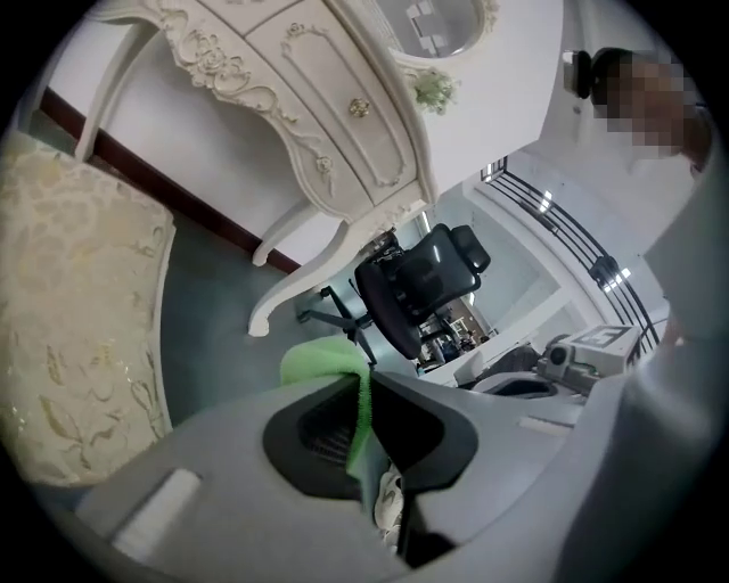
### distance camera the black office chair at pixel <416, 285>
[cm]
113.6 cm

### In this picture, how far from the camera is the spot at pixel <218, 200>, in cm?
54.8 cm

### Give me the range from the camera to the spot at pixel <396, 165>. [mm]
294 mm

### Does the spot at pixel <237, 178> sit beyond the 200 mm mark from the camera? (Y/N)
Y

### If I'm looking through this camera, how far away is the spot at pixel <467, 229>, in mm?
1100 mm

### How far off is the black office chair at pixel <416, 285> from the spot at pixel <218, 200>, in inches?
46.8 in

